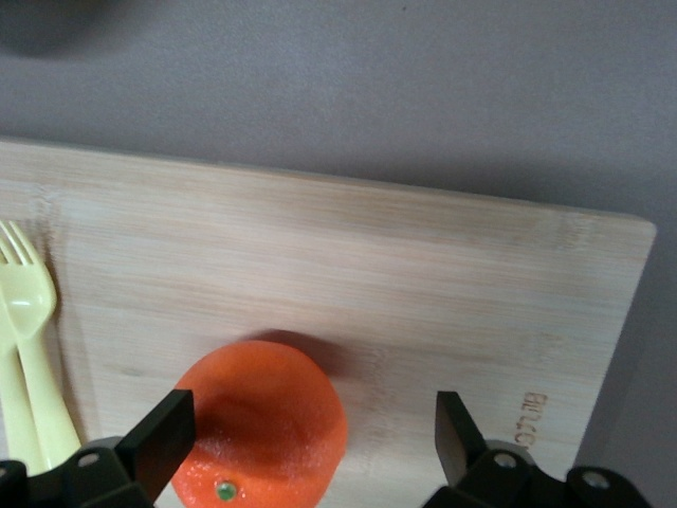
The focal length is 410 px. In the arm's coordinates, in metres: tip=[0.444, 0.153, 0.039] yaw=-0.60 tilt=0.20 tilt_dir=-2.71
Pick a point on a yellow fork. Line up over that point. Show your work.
Yellow fork: at (26, 318)
Spot straight below the gripper: (316, 413)
Gap right in the picture ≈ -0.141 m
Gap up in the picture ≈ 0.029 m
Picture right, in the arm's axes = (cos(yaw), sin(yaw)) = (cos(-0.60), sin(-0.60)) = (0.825, -0.565)
Picture up, in the arm's axes = (-sin(yaw), cos(yaw)) = (0.565, 0.825)
Move = gap right · picture right + gap up · picture up = -0.141 · (0.825, -0.565) + 0.029 · (0.565, 0.825) = (-0.100, 0.104) m
Goal = tip + move = (0.444, 0.153) + (-0.100, 0.104) = (0.344, 0.257) m
Length of the move = √((-0.100)² + 0.104²) = 0.144 m
Lined up to begin with (within 0.02 m)? 0.144 ≥ 0.02, so no
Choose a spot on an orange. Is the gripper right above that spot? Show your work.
Orange: at (260, 424)
Spot straight below the gripper: (316, 413)
Gap right in the picture ≈ -0.016 m
Gap up in the picture ≈ 0.008 m (measured parallel to the ground, though from here the point appears below the landing spot)
Picture right, in the arm's axes = (cos(yaw), sin(yaw)) = (cos(-0.60), sin(-0.60)) = (0.825, -0.565)
Picture up, in the arm's axes = (-sin(yaw), cos(yaw)) = (0.565, 0.825)
Move = gap right · picture right + gap up · picture up = -0.016 · (0.825, -0.565) + 0.008 · (0.565, 0.825) = (-0.009, 0.016) m
Goal = tip + move = (0.444, 0.153) + (-0.009, 0.016) = (0.435, 0.169) m
Length of the move = √((-0.009)² + 0.016²) = 0.018 m
Lined up (within 0.02 m)? 0.018 < 0.02, so yes
